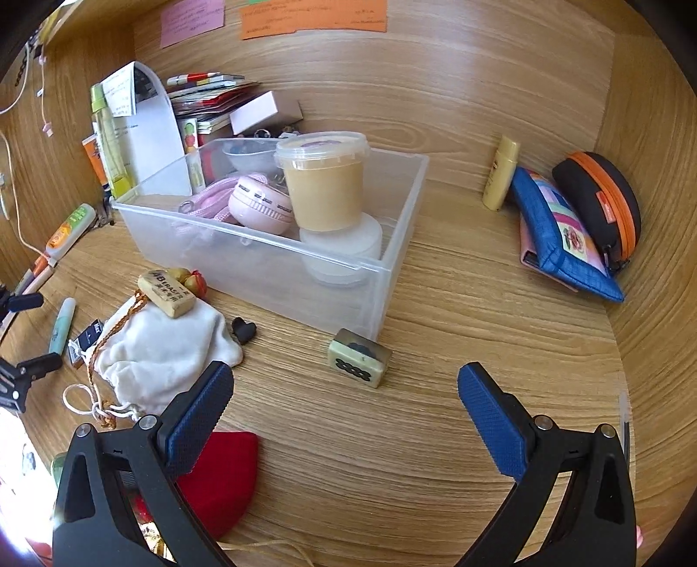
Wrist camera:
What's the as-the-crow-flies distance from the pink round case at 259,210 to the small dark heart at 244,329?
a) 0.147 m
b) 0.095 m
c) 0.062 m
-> b
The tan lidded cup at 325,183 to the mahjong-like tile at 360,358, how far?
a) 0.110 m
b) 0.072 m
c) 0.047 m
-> a
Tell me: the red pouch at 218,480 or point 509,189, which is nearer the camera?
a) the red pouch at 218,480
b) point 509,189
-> a
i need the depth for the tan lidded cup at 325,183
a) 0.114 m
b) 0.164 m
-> b
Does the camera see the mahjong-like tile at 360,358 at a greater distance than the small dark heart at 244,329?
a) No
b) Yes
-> a
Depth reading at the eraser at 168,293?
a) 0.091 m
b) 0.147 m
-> b
